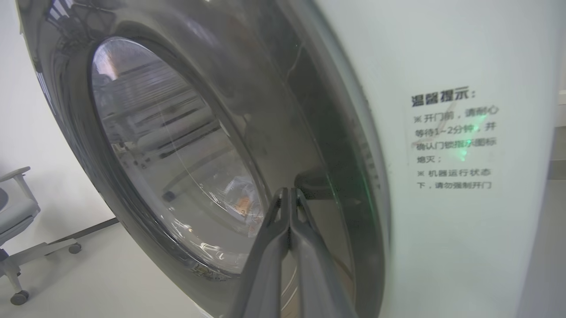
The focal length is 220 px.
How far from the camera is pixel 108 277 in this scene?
0.842m

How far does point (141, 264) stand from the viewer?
853mm

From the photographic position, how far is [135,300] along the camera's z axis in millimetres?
700
